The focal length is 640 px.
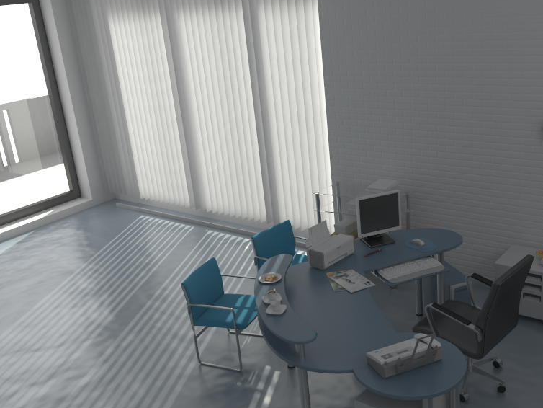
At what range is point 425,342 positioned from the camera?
356 centimetres

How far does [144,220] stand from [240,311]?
3.84m

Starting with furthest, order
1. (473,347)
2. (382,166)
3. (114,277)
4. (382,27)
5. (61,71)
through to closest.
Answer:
(61,71) > (114,277) > (382,166) > (382,27) > (473,347)

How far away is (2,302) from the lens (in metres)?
6.60

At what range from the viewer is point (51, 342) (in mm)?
5705

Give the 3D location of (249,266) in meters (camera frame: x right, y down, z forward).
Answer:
(-0.23, 0.66, 6.77)

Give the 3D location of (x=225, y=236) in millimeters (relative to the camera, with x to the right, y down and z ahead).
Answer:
(-553, 392, 7654)

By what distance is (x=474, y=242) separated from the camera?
574 centimetres

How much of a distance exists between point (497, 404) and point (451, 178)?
2.15 m

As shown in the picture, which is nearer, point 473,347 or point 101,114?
point 473,347

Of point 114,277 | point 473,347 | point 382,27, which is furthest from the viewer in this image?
point 114,277

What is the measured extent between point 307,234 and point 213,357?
2.48 m

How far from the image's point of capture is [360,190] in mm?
6091

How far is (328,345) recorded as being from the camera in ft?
12.3

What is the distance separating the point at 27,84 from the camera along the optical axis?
343 inches

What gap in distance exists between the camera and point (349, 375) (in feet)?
15.5

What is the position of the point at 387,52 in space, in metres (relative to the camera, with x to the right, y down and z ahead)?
(1.04, -1.36, 5.70)

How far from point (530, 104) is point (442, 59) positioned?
0.83 m

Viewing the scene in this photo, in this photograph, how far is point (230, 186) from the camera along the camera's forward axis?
305 inches

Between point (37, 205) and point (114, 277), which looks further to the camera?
point (37, 205)

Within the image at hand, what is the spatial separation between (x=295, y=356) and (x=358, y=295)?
81cm

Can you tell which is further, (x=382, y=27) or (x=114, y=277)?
(x=114, y=277)

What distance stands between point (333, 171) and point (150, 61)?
9.60ft
